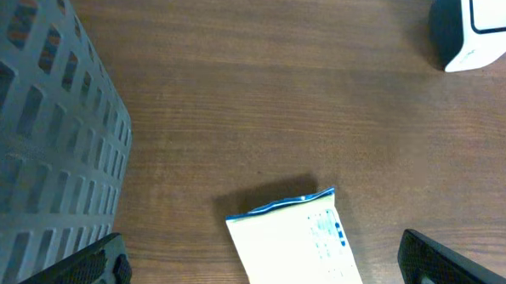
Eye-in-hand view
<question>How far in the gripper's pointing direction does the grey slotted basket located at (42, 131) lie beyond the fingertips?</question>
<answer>8.2 cm</answer>
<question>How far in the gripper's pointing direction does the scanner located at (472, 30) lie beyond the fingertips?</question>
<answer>33.8 cm</answer>
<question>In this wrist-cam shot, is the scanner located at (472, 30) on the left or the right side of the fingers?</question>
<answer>right</answer>
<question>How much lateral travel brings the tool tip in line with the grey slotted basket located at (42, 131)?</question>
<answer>left: 13.4 cm</answer>
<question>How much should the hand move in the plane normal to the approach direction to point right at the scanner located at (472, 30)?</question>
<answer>right: 28.3 cm, then up: 5.5 cm</answer>
